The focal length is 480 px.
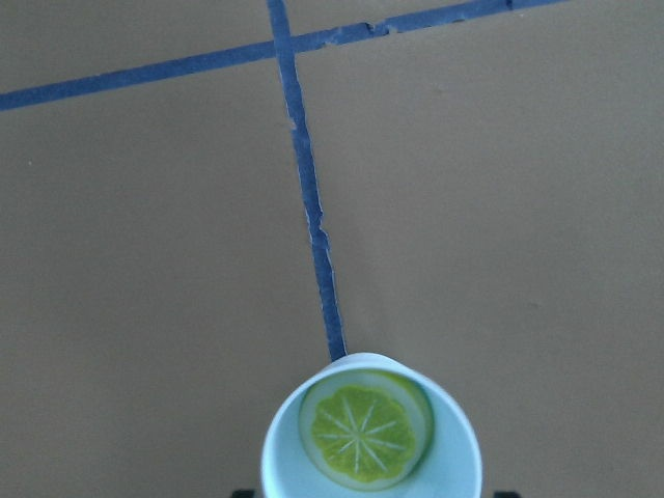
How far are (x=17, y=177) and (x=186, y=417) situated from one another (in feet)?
0.533

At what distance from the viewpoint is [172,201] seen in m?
0.263

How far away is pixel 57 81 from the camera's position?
26.9 cm

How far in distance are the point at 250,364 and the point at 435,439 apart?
104 mm

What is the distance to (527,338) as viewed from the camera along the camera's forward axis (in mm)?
254

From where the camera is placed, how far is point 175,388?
0.257 meters

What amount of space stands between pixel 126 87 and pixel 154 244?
8.9 centimetres

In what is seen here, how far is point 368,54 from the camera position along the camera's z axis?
0.265 metres

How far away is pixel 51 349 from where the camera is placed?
0.853 feet

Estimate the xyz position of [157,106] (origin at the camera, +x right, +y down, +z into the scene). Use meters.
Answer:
(-0.098, -0.078, 0.266)

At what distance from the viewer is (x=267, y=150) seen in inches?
10.37

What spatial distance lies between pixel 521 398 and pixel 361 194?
0.137 meters

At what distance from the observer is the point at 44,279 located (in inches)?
10.33

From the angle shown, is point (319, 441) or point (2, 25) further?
point (2, 25)

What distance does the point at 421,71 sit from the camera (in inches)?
10.39

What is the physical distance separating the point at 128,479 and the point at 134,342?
0.072 metres

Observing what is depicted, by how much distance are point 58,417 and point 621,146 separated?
33.7 centimetres

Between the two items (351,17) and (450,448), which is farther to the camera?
(351,17)

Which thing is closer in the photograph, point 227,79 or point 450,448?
point 450,448

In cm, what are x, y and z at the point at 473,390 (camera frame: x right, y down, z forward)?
(7.4, 7.5, 25.2)

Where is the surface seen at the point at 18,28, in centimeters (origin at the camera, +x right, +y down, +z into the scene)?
(-18.0, -12.5, 27.2)
